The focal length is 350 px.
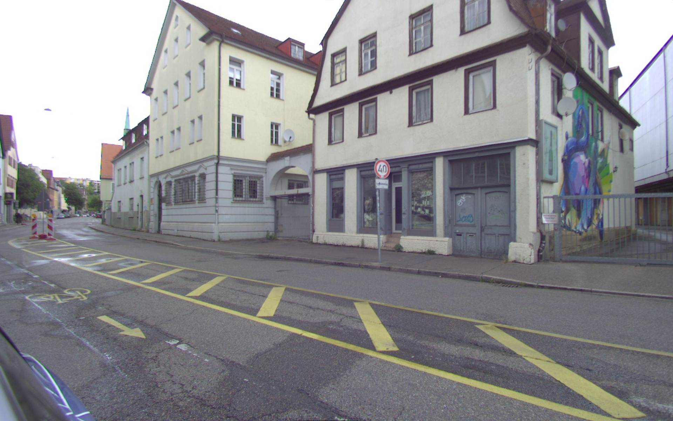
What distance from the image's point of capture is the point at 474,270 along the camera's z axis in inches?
365

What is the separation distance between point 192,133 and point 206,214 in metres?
5.37

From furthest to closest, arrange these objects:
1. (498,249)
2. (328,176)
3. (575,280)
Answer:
(328,176) → (498,249) → (575,280)

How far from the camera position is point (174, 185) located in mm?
23553

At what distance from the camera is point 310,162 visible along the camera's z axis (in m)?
18.1

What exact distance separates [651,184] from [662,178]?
6035 millimetres

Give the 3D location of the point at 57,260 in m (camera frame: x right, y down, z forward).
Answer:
(-9.12, 1.67, 11.63)

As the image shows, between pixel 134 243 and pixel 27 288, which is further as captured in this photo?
pixel 134 243

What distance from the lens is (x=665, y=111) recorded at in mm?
31600

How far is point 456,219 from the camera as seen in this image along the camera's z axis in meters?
12.4

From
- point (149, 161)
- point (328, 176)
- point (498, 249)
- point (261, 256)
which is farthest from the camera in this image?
point (149, 161)

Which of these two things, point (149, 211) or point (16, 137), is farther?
point (16, 137)

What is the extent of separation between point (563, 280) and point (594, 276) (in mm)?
968

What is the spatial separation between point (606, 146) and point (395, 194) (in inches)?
415

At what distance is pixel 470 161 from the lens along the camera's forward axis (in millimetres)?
12114

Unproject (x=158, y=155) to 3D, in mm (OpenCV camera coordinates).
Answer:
(-12746, -3862, 25784)

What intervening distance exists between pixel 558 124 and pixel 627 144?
458 inches

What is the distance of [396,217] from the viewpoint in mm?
14807

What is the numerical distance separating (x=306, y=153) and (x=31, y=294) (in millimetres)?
13243

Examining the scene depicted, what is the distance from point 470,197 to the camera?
1206 cm

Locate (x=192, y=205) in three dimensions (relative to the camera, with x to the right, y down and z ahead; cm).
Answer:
(-835, -21, 2112)

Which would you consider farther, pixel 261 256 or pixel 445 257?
pixel 261 256

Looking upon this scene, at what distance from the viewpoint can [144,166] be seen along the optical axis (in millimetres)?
28679
